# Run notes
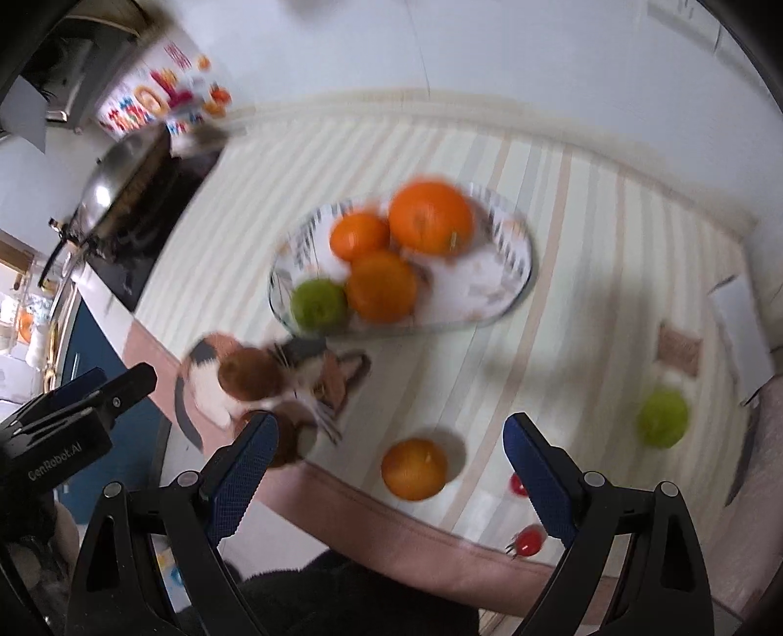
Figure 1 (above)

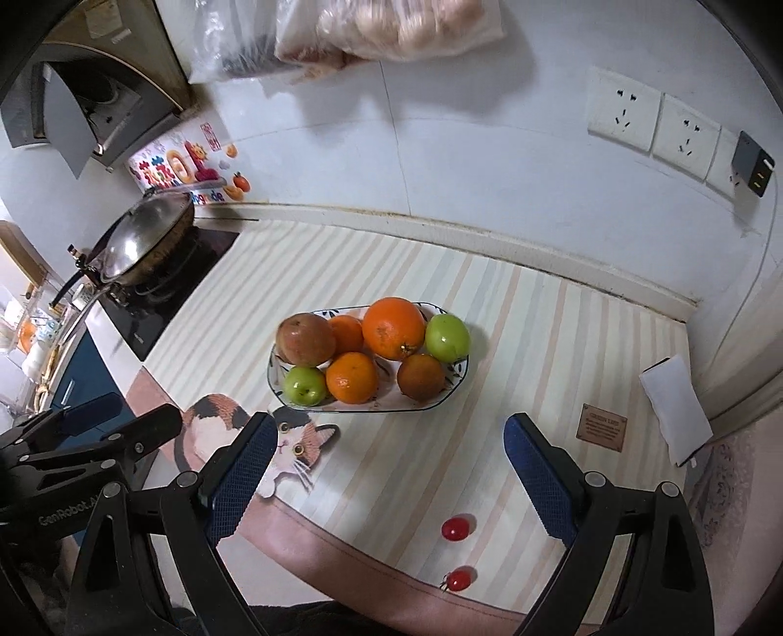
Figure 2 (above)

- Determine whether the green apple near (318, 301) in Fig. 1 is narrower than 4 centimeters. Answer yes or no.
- No.
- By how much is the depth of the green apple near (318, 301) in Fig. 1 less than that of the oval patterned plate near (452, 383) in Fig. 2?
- 9.7 centimeters.
